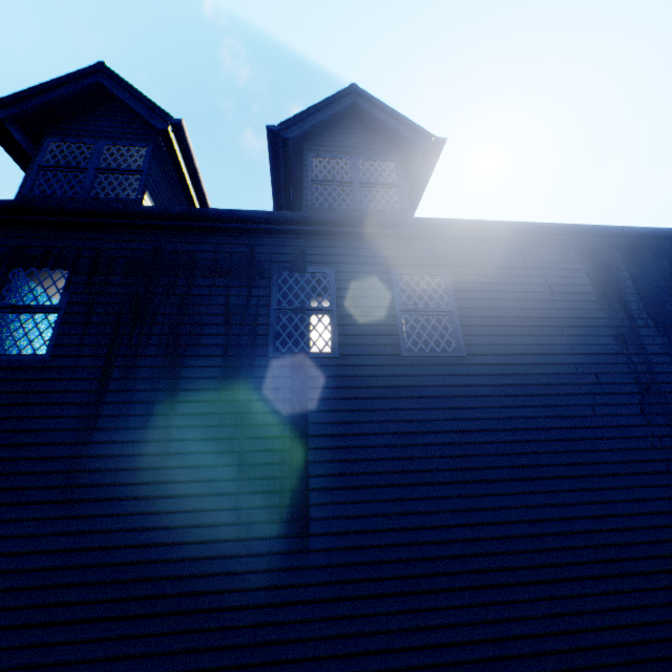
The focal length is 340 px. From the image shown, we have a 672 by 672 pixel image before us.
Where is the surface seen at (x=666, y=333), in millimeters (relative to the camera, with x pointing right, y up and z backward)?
(5770, 46, -5871)

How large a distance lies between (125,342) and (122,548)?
2594 millimetres

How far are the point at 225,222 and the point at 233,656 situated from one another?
567 centimetres

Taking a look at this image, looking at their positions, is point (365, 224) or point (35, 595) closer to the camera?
point (35, 595)

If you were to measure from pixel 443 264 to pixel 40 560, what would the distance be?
681 centimetres

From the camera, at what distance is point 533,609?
404 cm

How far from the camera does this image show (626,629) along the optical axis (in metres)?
4.05

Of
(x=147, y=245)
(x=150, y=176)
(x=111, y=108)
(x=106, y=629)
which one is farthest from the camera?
(x=111, y=108)

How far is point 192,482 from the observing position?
4199 mm

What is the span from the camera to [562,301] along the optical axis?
5.91 meters

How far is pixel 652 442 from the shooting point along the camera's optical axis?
5.04 meters

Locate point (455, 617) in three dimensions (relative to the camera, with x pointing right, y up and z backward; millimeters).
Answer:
(1391, -3291, -3922)

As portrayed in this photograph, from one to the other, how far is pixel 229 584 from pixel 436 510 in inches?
104

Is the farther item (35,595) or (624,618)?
(624,618)

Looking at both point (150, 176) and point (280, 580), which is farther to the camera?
point (150, 176)

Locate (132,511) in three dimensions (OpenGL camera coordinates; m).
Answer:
(-2.43, -2.10, -4.01)

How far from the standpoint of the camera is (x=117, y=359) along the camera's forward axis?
185 inches

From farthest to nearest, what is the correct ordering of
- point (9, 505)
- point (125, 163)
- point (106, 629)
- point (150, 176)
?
point (125, 163), point (150, 176), point (9, 505), point (106, 629)

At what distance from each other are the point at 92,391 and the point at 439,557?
16.3 ft

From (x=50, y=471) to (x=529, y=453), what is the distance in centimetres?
626

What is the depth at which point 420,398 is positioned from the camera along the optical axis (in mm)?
4941

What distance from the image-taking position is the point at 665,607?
4.19m

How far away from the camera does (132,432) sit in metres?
4.36
